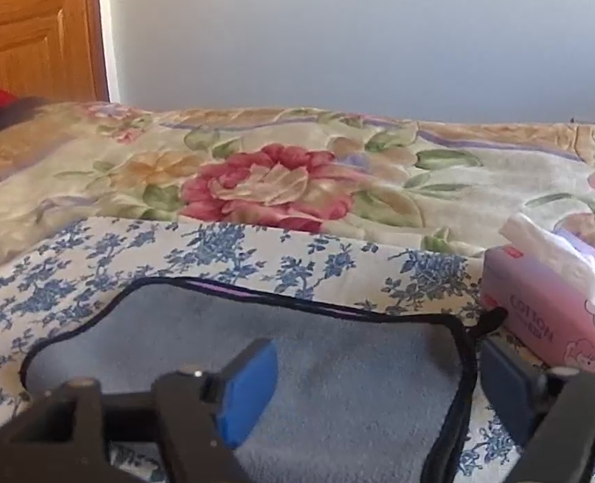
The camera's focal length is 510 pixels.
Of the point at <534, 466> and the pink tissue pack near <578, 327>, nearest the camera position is the point at <534, 466>.
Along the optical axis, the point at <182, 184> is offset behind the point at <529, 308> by 40.3 centimeters.
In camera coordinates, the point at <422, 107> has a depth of 157.1 centimeters.
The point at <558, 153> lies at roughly 70.4 centimeters from the camera.
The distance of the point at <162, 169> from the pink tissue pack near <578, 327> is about 66.7 centimeters.
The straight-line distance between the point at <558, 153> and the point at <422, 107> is 91.7 centimeters.
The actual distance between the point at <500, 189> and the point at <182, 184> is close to 45.0 centimeters.
